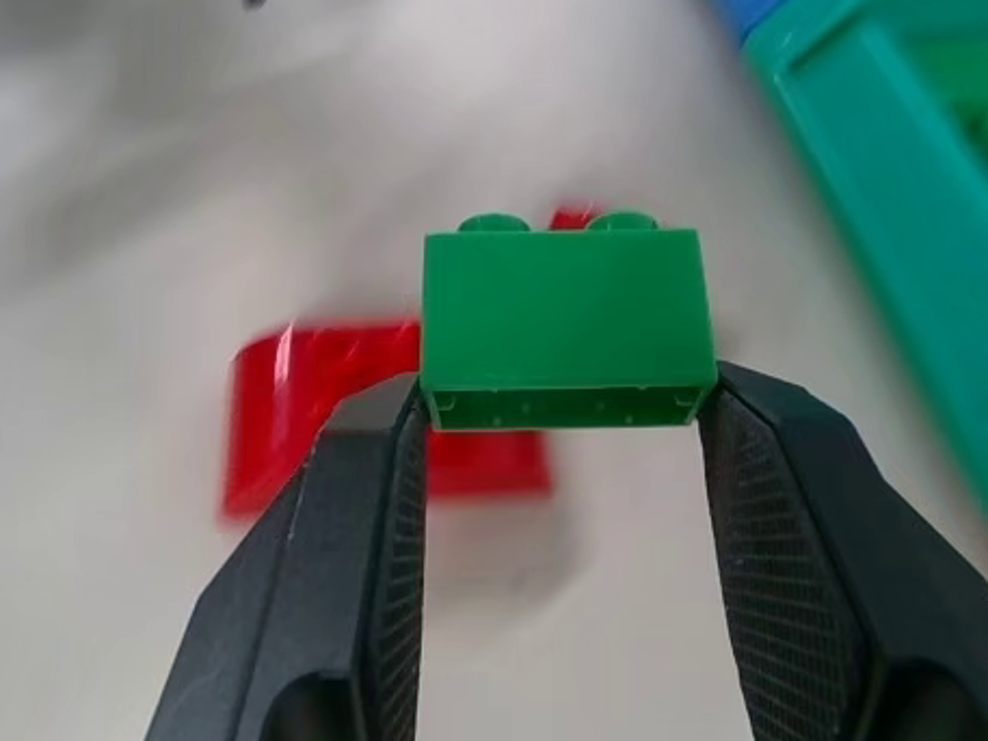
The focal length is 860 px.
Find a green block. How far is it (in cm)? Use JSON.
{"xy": [548, 327], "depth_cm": 9.5}
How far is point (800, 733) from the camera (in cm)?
6.8
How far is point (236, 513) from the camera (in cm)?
15.9
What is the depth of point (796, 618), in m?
0.07
